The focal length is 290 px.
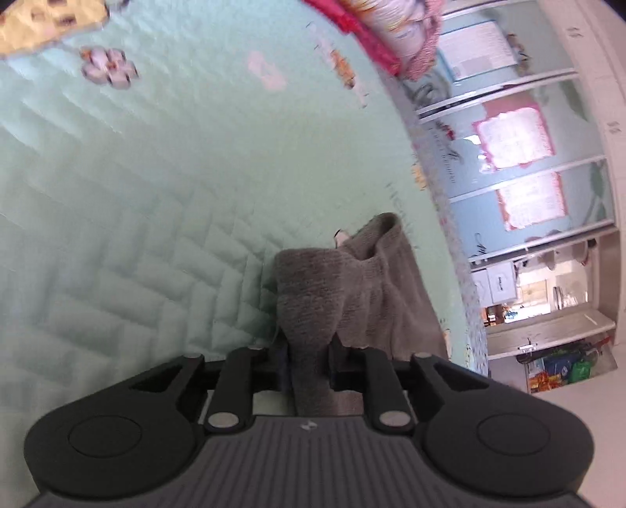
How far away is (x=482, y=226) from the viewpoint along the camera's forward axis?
2.06 metres

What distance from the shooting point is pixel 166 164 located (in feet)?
0.40

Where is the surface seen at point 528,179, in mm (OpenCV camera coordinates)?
(1725, -662, 1709)

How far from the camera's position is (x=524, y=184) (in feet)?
5.73

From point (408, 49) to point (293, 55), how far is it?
2.970 feet

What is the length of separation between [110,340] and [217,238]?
73 mm

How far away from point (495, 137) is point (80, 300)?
7.979ft

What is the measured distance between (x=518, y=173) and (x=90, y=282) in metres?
2.49

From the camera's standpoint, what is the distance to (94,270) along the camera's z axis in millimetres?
86

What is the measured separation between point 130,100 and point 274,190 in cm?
11.0

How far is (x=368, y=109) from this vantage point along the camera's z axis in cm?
46.4

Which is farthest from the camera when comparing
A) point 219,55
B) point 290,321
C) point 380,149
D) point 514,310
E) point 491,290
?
point 514,310

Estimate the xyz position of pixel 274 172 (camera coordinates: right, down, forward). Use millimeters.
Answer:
(-23, -64, 193)

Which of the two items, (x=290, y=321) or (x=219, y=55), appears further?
(x=219, y=55)

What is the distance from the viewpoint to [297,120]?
0.24m

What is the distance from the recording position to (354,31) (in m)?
0.63

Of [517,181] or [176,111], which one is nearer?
[176,111]

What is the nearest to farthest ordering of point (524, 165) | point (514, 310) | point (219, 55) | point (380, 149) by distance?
point (219, 55) → point (380, 149) → point (524, 165) → point (514, 310)

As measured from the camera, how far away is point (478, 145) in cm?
180.7

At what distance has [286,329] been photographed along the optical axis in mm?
128

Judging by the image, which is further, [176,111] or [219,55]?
[219,55]

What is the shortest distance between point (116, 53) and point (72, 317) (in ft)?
0.45

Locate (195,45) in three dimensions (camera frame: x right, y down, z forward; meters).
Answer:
(-0.078, -0.154, 0.149)
